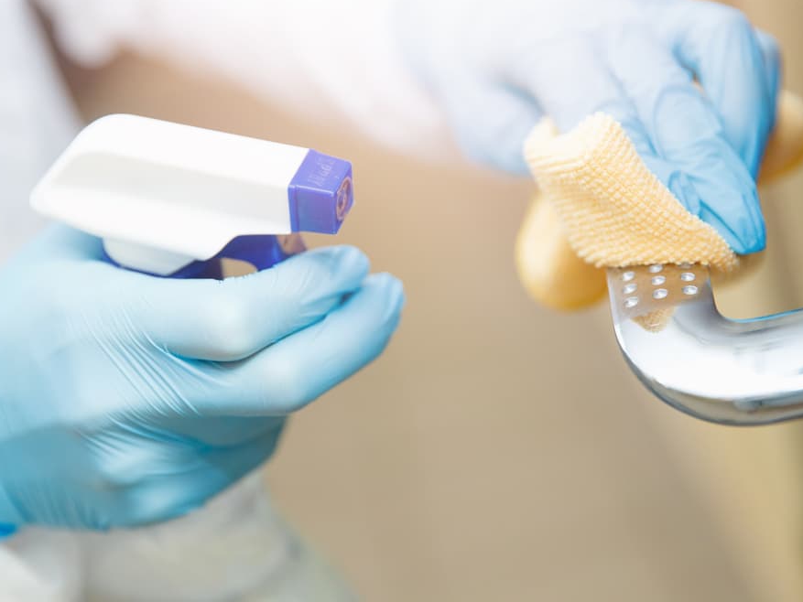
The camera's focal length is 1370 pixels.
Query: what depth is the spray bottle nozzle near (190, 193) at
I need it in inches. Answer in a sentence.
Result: In camera coordinates, the spray bottle nozzle near (190, 193) has a depth of 17.4in.
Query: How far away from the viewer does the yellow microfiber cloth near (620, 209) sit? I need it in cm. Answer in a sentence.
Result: From where the picture was taken, the yellow microfiber cloth near (620, 209) is about 43.0cm away.
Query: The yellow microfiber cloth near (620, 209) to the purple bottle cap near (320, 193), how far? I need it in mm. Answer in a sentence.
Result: A straight line from the yellow microfiber cloth near (620, 209) to the purple bottle cap near (320, 193) would be 94mm long.
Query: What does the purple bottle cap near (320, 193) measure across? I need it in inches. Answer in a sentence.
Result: The breadth of the purple bottle cap near (320, 193) is about 1.0in.
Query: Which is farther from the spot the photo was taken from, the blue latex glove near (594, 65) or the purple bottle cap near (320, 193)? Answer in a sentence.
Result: Of the two, the blue latex glove near (594, 65) and the purple bottle cap near (320, 193), the farther is the blue latex glove.
